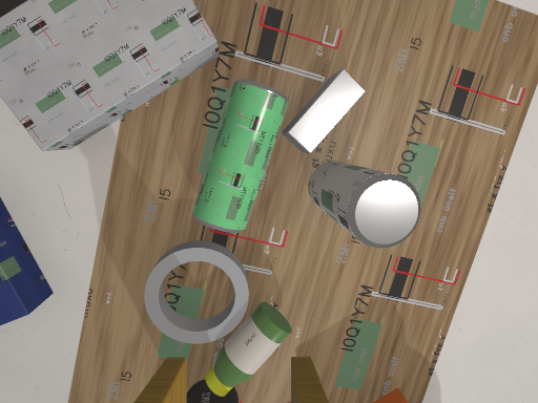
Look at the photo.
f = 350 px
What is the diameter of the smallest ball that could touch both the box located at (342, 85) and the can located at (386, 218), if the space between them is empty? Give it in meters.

0.022

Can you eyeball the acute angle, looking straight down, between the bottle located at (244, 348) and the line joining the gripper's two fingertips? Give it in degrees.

49

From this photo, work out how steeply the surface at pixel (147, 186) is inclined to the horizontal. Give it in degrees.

0

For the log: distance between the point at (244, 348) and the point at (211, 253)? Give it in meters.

0.102

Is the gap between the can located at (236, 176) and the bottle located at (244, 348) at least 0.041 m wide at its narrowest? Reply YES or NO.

YES

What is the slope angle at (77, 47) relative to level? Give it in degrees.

0

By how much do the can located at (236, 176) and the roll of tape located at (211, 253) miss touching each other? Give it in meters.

0.027

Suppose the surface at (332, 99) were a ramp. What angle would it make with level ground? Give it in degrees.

0

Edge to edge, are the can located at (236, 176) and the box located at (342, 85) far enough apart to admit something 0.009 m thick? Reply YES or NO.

NO

